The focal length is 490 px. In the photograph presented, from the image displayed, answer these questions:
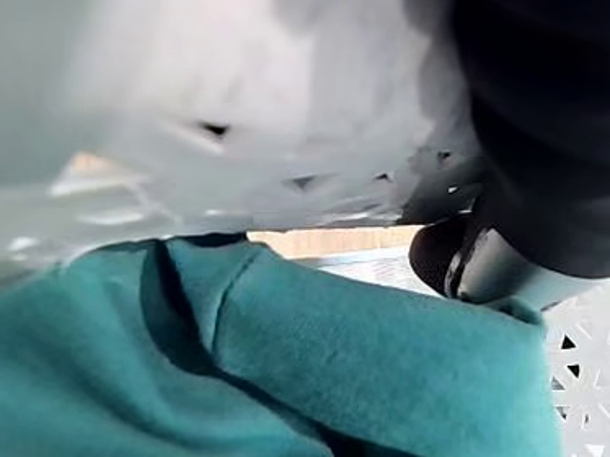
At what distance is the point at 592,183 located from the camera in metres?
0.065

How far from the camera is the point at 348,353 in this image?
78 mm

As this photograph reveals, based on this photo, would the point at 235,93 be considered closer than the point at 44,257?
Yes

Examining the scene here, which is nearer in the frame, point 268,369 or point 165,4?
point 165,4

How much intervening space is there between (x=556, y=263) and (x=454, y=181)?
0.022m

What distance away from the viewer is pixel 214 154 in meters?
0.069

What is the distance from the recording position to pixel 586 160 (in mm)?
62

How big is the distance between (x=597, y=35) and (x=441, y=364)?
5.1cm

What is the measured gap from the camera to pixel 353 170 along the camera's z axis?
0.079 m

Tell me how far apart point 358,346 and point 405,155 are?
1.24 inches

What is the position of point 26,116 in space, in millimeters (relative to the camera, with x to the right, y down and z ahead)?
(-28, -12, 56)

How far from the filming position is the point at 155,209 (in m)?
0.078

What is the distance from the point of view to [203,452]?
87mm

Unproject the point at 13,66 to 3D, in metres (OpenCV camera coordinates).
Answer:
(-0.027, -0.015, 0.051)

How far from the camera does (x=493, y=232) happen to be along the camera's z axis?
0.259 feet

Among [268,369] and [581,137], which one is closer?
[581,137]

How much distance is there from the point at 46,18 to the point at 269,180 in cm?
3.6

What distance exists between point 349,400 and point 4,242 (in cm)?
5.4

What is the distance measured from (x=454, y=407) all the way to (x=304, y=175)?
0.139ft

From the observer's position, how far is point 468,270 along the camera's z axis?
9.1cm

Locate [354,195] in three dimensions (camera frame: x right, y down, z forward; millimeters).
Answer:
(8, -6, 81)
